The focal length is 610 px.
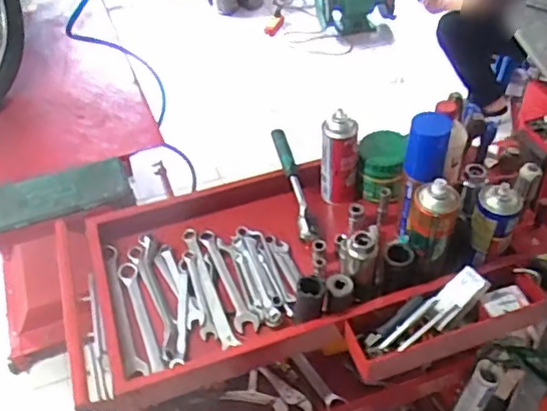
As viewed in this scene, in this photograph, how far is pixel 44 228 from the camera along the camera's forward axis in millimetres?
1115

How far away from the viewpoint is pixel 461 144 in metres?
1.017

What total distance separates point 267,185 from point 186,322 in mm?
295

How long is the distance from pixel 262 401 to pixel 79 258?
43.1 centimetres

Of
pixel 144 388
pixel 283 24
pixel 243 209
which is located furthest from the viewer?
pixel 283 24

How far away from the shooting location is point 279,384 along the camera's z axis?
116.7 centimetres

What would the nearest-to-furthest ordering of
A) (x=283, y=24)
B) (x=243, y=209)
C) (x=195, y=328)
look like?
(x=195, y=328) → (x=243, y=209) → (x=283, y=24)

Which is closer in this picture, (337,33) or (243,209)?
(243,209)

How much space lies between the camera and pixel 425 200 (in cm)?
83.9

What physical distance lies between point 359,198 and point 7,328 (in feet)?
3.381

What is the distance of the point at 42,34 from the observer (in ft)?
5.195

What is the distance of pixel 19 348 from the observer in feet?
5.179

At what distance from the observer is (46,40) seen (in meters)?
1.567

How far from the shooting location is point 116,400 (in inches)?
32.21

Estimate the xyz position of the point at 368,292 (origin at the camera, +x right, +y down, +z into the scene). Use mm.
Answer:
(149, 136, 954)

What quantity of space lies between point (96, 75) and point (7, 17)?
23.4 cm

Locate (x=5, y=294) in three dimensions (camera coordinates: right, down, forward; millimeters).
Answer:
(-701, 231, 1627)

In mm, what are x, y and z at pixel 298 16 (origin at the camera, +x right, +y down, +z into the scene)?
(107, -818, 2599)

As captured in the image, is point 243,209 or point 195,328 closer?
point 195,328

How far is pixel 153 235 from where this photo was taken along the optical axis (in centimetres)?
105.4

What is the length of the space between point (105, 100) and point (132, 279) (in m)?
0.533

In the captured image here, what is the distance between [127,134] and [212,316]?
52.7 cm

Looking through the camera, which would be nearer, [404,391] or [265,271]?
[265,271]
